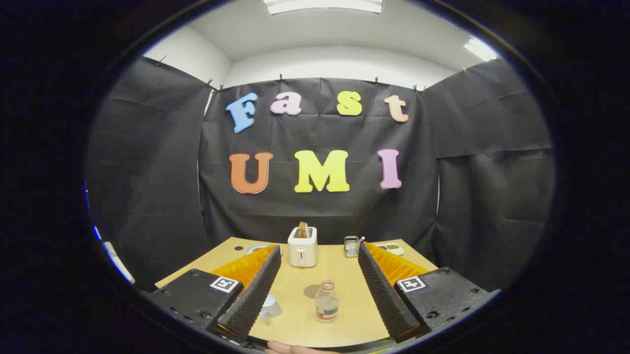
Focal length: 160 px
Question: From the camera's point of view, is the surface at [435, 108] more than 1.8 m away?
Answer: No

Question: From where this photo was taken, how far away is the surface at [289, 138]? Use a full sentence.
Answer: From the lens, the surface at [289, 138] is about 1.000 m away.

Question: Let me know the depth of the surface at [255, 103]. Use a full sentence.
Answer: The surface at [255, 103] appears at a camera distance of 1.013 m.

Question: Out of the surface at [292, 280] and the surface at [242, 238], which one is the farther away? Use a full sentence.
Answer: In this photo, of the surface at [292, 280] and the surface at [242, 238], the more distant one is the surface at [242, 238].

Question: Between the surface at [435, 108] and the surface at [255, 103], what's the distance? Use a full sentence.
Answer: The segment joining the surface at [435, 108] and the surface at [255, 103] has a length of 1.407 m.

